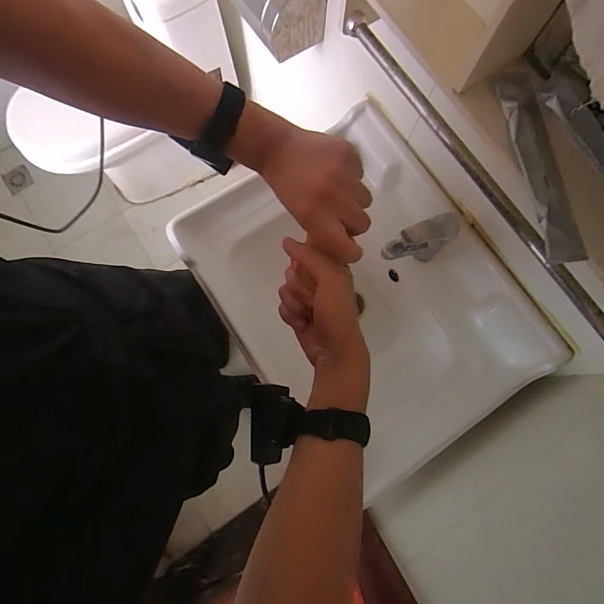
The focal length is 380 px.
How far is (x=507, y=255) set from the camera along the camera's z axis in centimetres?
65.5

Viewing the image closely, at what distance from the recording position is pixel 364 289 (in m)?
0.808

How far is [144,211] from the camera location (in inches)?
58.44

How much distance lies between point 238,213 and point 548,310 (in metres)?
0.579

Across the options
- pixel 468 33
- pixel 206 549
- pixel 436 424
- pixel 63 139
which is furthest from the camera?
pixel 206 549

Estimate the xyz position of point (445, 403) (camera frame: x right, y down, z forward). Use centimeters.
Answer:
(25.8, 18.2, 67.6)

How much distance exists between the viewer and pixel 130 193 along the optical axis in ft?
4.713

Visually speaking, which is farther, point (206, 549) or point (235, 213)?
point (206, 549)

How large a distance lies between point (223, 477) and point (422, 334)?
3.005ft

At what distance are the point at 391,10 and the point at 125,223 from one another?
128.4cm

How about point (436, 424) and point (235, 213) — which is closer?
point (436, 424)

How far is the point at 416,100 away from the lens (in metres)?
0.502

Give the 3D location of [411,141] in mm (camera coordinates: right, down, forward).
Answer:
(199, -292, 682)

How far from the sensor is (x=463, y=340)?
714 mm

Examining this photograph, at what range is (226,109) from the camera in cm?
34.2

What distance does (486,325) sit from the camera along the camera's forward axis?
0.695 meters

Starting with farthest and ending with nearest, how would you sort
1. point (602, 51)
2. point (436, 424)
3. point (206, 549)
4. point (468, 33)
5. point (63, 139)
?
point (206, 549) > point (63, 139) > point (436, 424) > point (468, 33) > point (602, 51)

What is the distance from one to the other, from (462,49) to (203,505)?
136.3 cm

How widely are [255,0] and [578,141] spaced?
624 mm

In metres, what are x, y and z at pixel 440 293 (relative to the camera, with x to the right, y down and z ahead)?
(0.271, -0.016, 0.739)

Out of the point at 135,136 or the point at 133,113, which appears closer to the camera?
the point at 133,113

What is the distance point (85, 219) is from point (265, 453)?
62.85 inches

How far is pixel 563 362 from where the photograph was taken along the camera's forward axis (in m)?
0.643
